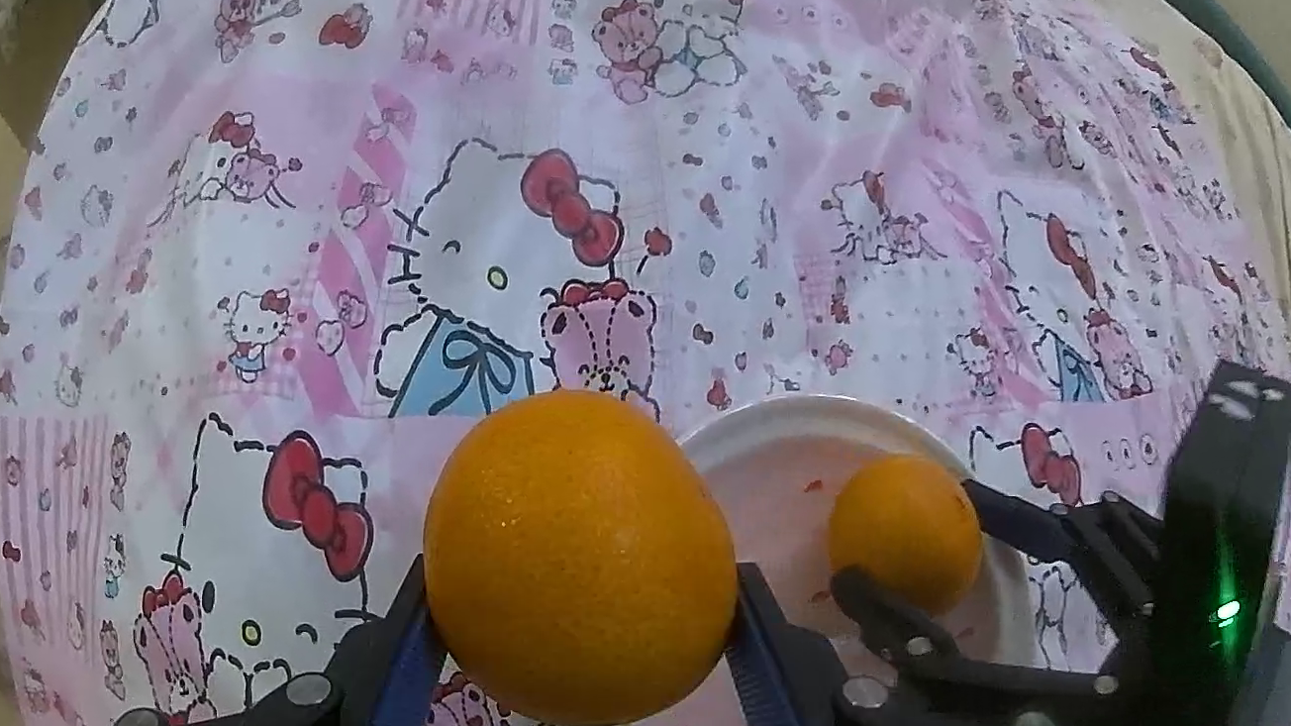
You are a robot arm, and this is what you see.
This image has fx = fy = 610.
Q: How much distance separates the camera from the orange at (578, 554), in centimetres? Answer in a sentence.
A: In this image, the depth of the orange at (578, 554) is roughly 8.5 cm.
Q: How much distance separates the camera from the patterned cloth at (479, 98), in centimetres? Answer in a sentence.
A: In this image, the depth of the patterned cloth at (479, 98) is roughly 26.5 cm.
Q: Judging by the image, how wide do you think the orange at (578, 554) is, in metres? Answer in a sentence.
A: To grasp the orange at (578, 554), the gripper must open about 0.050 m.
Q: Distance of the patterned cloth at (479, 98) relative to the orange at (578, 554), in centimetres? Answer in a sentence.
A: The orange at (578, 554) and the patterned cloth at (479, 98) are 25.5 cm apart.
